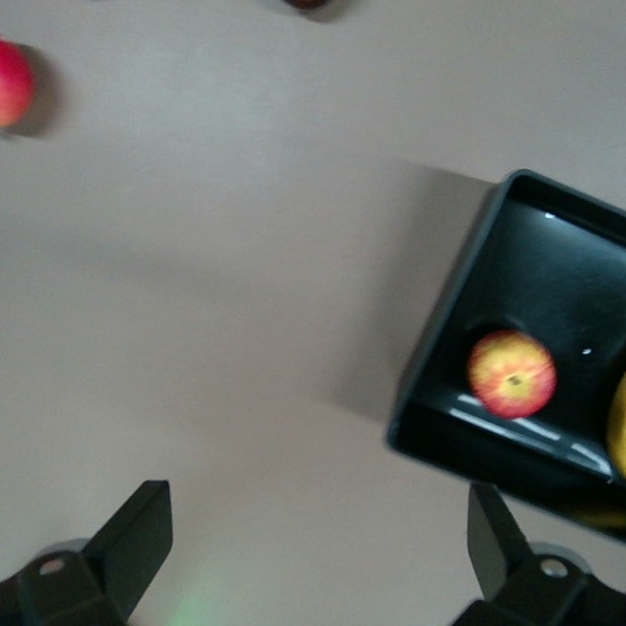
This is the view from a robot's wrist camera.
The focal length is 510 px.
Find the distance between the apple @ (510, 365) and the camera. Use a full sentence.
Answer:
The apple @ (510, 365) has a depth from the camera of 42.7 centimeters.
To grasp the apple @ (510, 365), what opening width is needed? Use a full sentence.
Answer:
For the apple @ (510, 365), the width is 7.4 centimeters.
